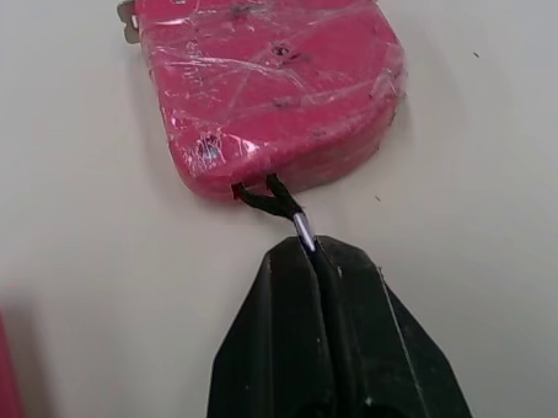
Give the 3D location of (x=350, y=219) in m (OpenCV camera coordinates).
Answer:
(0.016, 0.002, 0.109)

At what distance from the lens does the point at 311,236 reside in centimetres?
9.4

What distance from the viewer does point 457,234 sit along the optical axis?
106 millimetres

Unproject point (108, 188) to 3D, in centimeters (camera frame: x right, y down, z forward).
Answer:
(-4.1, -0.5, 11.4)

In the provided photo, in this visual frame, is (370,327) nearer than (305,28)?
Yes

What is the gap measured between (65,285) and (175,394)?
0.112ft

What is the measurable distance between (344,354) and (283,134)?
5.1cm

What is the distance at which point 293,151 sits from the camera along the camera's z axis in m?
0.10

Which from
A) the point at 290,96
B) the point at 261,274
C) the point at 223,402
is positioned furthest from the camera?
the point at 290,96

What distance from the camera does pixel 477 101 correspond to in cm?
12.2

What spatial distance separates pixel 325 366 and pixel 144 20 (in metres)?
0.10

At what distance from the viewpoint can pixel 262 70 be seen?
10.8 centimetres

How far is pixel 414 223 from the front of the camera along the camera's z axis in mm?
108

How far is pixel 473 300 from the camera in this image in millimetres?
99

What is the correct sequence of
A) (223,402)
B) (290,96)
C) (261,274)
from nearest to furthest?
(223,402) → (261,274) → (290,96)

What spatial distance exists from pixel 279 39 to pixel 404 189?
0.05 metres

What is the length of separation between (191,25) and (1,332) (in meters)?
0.08

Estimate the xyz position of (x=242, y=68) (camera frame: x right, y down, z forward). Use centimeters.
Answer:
(-0.8, -3.2, 10.8)

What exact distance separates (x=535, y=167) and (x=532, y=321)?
0.04m

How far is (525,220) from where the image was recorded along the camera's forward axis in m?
0.11

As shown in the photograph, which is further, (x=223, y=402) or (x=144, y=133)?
(x=144, y=133)

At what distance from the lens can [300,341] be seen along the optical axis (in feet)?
0.21

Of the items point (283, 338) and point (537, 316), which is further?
point (537, 316)
